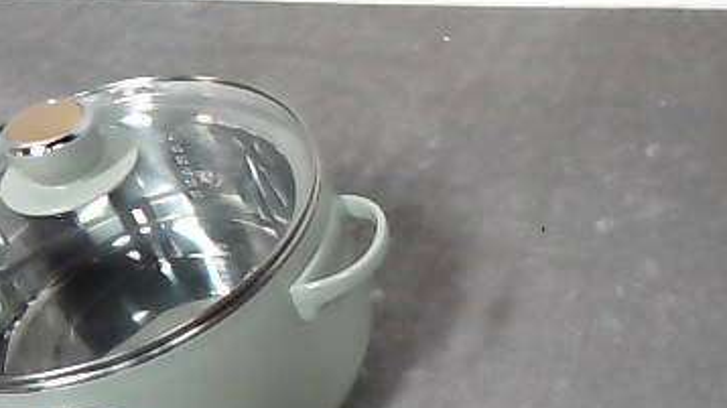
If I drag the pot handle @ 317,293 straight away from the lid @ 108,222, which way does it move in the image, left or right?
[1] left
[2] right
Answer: [2] right
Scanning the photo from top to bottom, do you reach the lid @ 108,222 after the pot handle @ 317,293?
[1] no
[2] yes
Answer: [1] no
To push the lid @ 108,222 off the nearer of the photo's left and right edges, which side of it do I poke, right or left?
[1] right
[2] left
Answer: [1] right
